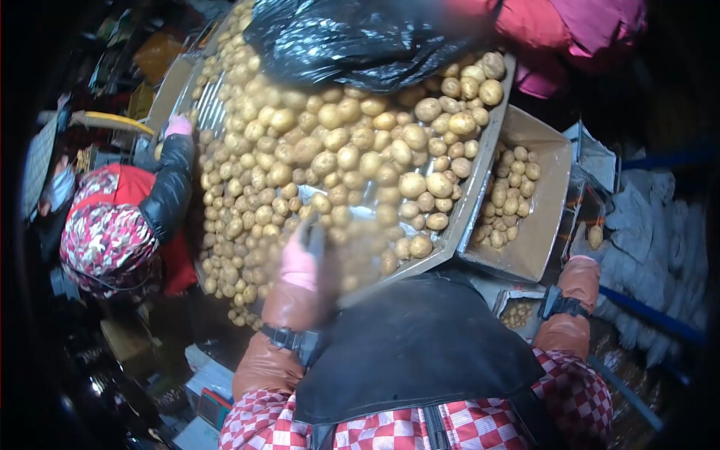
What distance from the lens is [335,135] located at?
0.46 m

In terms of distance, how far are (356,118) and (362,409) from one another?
0.49 metres

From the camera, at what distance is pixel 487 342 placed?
0.21m

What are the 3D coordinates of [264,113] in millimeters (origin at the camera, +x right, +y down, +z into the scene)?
(-263, -268, 461)

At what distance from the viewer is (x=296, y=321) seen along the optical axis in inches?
14.00

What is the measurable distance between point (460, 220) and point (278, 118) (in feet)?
1.53

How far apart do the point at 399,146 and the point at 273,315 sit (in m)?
0.41

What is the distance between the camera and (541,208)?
582 millimetres

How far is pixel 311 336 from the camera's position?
34.9 cm

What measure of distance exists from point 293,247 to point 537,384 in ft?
1.35

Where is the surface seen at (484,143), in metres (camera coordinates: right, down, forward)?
(0.255, -0.188, 0.465)

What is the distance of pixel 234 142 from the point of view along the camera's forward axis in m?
0.48

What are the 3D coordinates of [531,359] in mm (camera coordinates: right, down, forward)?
(169, 144, 171)

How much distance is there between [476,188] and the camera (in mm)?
475

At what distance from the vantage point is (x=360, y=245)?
21.26 inches

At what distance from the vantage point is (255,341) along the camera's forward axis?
0.33 metres
